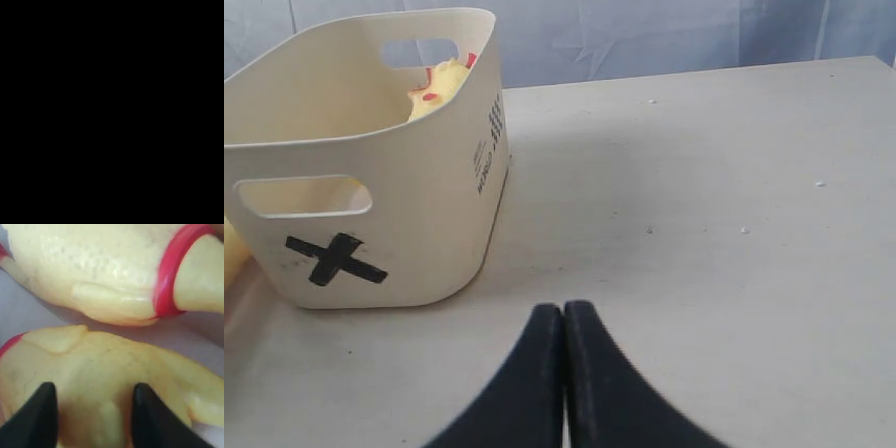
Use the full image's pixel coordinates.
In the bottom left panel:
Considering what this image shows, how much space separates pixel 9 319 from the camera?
0.833ft

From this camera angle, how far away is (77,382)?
0.118 m

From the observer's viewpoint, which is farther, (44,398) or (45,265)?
(45,265)

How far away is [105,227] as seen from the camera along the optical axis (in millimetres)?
144

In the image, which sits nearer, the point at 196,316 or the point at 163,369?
the point at 163,369

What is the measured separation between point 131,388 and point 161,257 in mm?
62

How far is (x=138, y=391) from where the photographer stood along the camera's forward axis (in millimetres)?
109

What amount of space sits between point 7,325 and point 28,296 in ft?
0.105

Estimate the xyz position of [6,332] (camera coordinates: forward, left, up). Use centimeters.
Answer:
(25.2, 9.4, 0.3)

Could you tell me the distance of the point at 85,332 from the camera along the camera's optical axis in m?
0.142

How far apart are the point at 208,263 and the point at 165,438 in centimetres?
8.4

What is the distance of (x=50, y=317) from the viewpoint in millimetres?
234

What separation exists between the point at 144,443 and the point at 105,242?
0.094 m

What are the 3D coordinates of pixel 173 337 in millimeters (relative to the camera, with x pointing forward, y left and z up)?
(188, -39, -1)

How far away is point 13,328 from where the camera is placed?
249 mm

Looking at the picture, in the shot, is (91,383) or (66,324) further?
(66,324)

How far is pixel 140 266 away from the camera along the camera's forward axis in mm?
137
